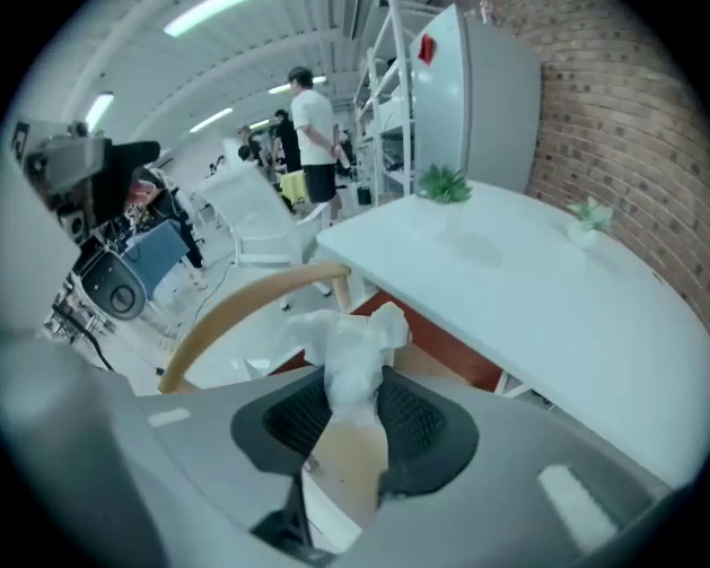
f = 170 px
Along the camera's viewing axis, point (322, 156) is 137 cm out.
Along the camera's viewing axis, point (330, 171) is 155 cm out.
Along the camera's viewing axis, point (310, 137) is 116 cm out.
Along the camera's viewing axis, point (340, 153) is 141 cm out.
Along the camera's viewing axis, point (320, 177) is 153 cm out.
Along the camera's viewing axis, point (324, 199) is 171 cm out.
